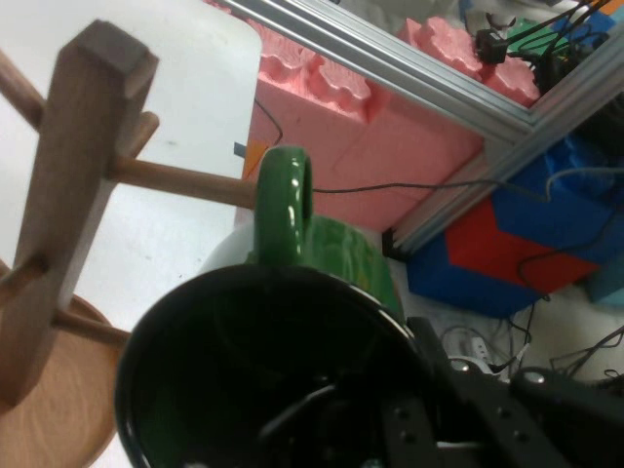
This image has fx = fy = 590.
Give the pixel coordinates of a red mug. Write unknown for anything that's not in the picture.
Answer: unknown
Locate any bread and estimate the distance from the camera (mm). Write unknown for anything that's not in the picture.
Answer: unknown
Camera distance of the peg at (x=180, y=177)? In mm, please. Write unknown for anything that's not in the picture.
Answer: Maybe 196 millimeters.
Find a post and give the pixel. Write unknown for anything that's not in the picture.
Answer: (x=79, y=186)
